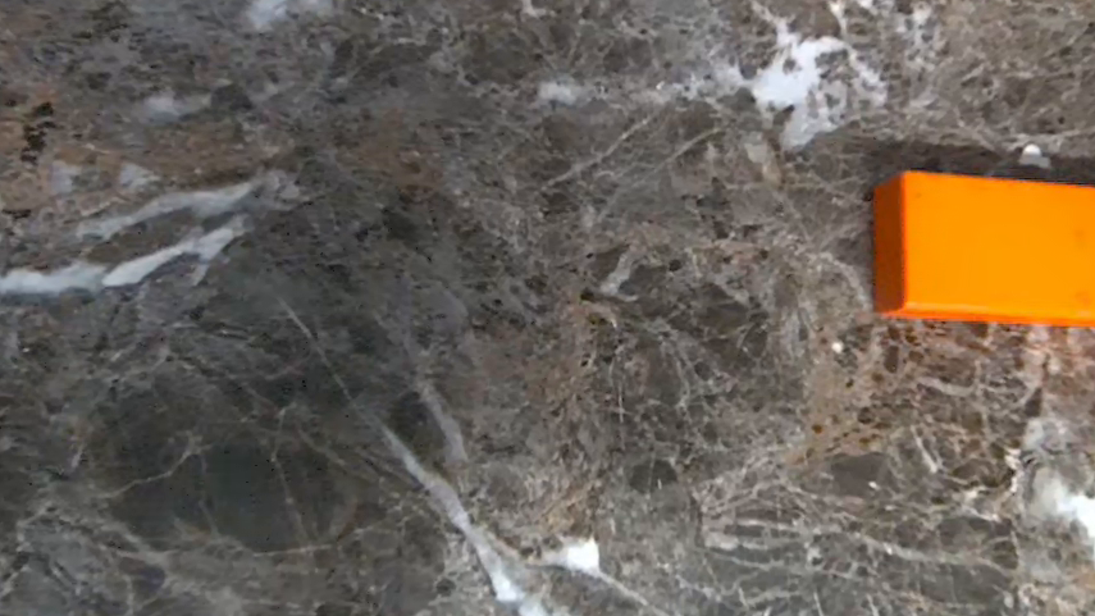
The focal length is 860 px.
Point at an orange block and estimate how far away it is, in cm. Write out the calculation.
Pixel: (989, 249)
Edge pixels: (1058, 325), (1066, 185)
Apparent size = sqrt((1066 - 1058)**2 + (325 - 185)**2) = 140 px
Physical size ~ 3.0 cm
Distance from the camera = focal length * physical size / apparent size = 860 * 3.0 / 140 = 18.4 cm
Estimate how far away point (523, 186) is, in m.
0.19
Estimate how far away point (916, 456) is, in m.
0.20
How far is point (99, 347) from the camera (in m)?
0.17
